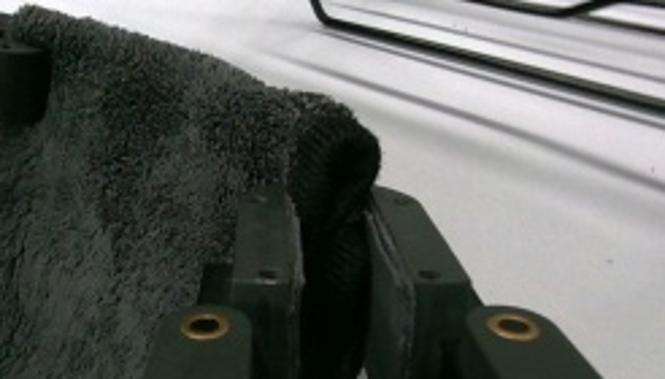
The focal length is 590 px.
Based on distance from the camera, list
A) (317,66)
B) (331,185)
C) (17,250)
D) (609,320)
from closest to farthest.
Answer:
(331,185), (609,320), (17,250), (317,66)

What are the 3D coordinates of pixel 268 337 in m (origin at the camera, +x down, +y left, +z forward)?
(0.019, 0.008, 0.076)

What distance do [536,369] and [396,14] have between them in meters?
0.221

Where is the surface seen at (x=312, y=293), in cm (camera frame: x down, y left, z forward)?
(1.7, 0.3, 9.5)

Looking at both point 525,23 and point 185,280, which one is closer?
point 185,280

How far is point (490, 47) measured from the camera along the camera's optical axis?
0.234 m

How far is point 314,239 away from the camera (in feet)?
0.319

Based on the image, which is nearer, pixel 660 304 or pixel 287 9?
pixel 660 304

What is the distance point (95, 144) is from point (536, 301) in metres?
0.133

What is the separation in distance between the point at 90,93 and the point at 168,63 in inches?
1.06

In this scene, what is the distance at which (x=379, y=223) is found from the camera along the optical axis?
0.095m

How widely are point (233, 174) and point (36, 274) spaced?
0.096m

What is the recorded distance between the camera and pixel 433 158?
21.0cm

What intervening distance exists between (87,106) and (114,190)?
26mm

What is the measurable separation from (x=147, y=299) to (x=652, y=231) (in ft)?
0.463

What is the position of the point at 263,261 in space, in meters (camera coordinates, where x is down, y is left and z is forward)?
(0.010, 0.010, 0.079)

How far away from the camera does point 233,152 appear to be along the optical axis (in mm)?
125

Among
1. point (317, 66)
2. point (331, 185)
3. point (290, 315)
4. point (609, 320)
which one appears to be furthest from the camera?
point (317, 66)

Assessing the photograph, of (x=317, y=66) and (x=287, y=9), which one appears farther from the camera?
(x=287, y=9)

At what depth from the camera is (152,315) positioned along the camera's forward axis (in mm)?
149

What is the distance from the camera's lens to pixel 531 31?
0.764 ft

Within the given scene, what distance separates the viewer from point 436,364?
7.9cm

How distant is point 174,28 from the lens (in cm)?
31.2
